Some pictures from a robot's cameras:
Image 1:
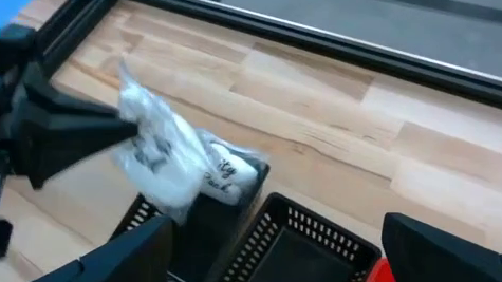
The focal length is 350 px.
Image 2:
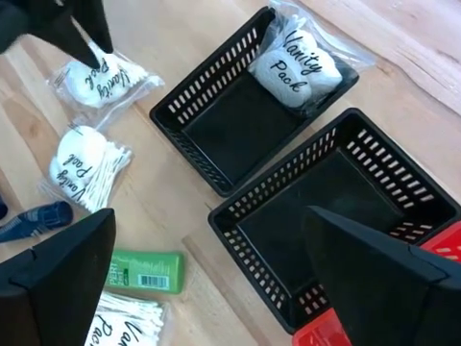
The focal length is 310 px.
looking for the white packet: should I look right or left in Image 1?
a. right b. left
b
